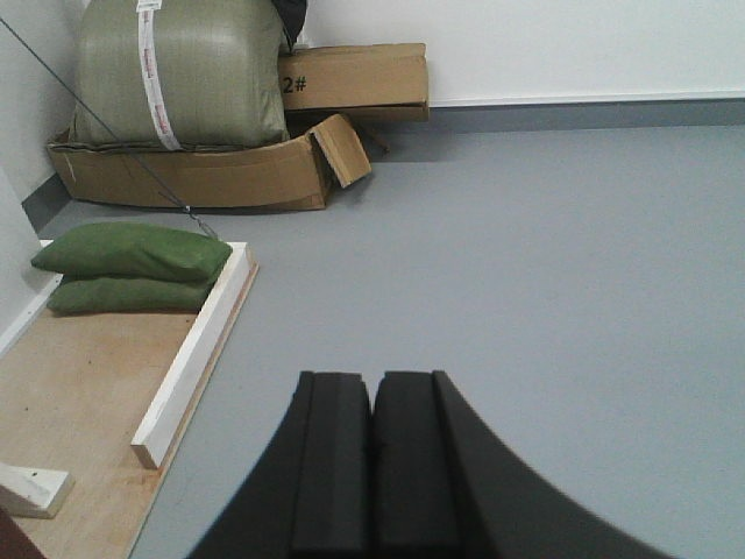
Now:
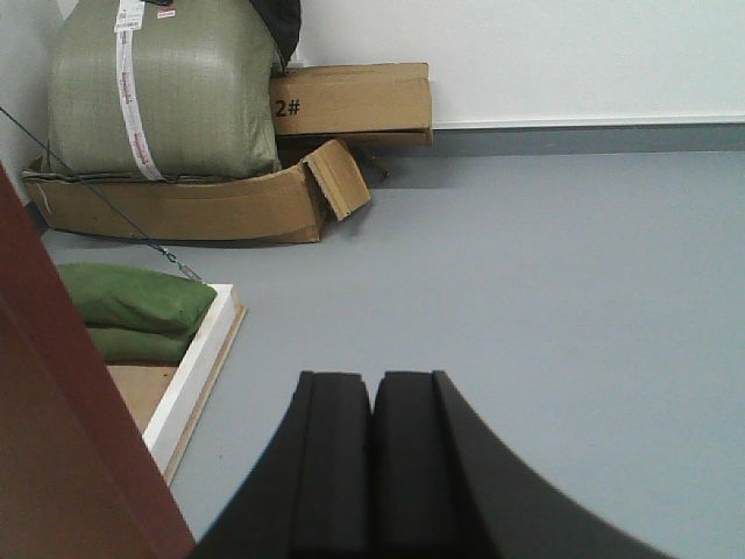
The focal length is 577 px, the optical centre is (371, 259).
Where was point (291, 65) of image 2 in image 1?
[297, 46]
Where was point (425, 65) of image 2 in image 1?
[422, 45]
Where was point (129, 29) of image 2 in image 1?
[150, 9]
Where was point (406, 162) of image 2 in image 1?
[405, 138]
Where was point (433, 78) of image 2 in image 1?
[430, 58]
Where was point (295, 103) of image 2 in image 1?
[301, 79]
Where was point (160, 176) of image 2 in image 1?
[178, 145]
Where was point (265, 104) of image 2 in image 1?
[275, 79]
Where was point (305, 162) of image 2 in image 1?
[312, 133]
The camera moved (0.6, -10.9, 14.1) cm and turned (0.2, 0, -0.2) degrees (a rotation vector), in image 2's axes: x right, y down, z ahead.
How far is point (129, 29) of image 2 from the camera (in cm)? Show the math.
In image 1: (150, 9)
Lens distortion: small
With the camera's turn undone = (150, 9) rotated by (-0.2, 0, 0.2) degrees = (151, 11)
Parallax in x = 151 - 129 = 22 px
Pixels from centre = 151 - 371 = -220 px
Depth = (focal length * move right - pixels from centre * move ahead) / parallax = (577 * 0.6 - (-220) * 14.1) / 22 = (346.2 - (-3102)) / 22 = 3448.2 / 22 = 156.7 cm
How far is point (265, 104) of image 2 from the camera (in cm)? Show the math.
In image 1: (275, 79)
Lens distortion: small
With the camera's turn undone = (275, 79) rotated by (-0.2, 0, 0.2) degrees = (276, 81)
Parallax in y = 81 - 104 = -23 px
Pixels from centre = 81 - 259 = -178 px
Depth = (focal length * move down - pixels from centre * move ahead) / parallax = (577 * (-10.9) - (-178) * 14.1) / (-23) = (-6289.3 - (-2509.8)) / (-23) = -3779.5 / (-23) = 164.3 cm
